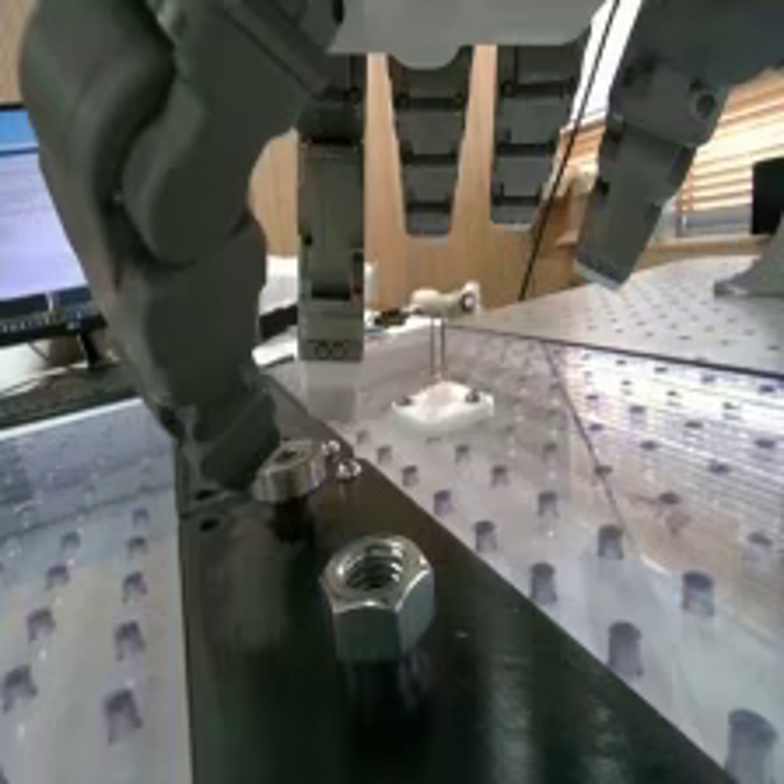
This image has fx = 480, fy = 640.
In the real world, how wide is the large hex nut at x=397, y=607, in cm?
1.8 cm
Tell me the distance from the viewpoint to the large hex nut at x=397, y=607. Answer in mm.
79 mm
